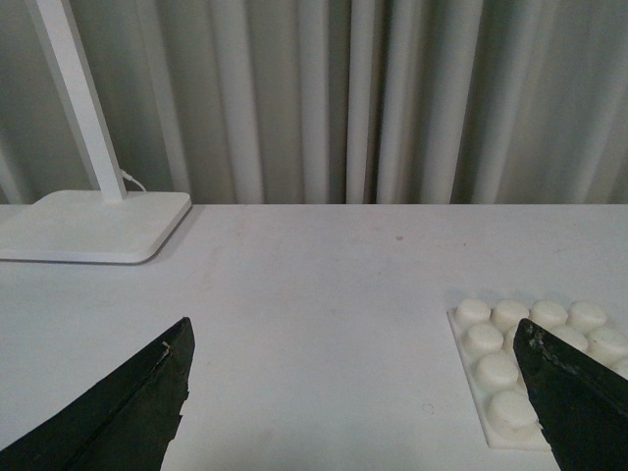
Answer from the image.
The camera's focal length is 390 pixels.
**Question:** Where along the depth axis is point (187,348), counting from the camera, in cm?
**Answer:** Estimated at 9.6 cm.

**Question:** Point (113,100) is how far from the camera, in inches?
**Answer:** That's 21.5 in.

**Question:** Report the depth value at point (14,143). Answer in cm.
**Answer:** Somewhere near 55.6 cm.

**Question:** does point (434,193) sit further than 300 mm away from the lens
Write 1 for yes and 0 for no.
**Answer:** 1

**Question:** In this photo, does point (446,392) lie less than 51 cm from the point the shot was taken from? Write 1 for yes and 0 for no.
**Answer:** 1

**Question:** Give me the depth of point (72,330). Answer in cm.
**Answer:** Point (72,330) sits about 34.7 cm away.

